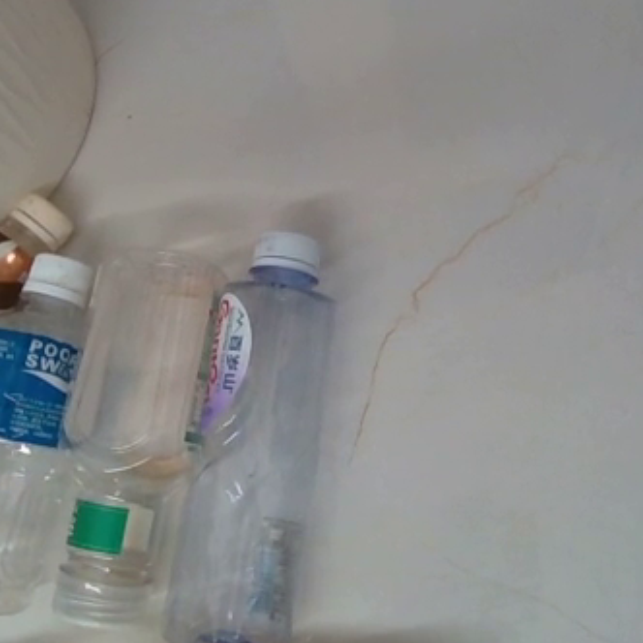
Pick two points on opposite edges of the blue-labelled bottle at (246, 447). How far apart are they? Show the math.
Physical size ~ 5.2 cm
Edges: (204, 441), (315, 457)
Size in pixels = sqrt((315 - 204)**2 + (457 - 441)**2) = 112 px
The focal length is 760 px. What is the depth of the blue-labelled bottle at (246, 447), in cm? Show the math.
Depth = focal length * physical size / size in pixels = 760 * 5.2 / 112 = 35.3 cm
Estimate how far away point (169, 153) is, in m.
0.437
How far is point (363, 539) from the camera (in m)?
0.342
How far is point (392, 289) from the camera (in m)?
0.382
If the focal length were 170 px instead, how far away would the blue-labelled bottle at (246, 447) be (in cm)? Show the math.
Depth = focal length * physical size / size in pixels = 170 * 5.2 / 112 = 7.9 cm
